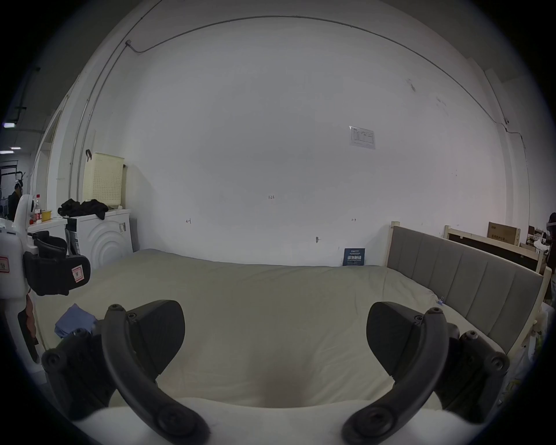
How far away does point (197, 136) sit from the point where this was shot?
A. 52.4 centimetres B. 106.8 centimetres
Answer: B. 106.8 centimetres
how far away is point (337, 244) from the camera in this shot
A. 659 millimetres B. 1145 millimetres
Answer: B. 1145 millimetres
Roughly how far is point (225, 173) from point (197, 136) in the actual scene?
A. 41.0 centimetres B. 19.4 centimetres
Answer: A. 41.0 centimetres
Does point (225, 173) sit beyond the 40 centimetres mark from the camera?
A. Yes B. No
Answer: A. Yes
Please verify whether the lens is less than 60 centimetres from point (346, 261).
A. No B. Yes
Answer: A. No
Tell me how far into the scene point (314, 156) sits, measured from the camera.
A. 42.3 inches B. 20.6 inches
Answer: A. 42.3 inches
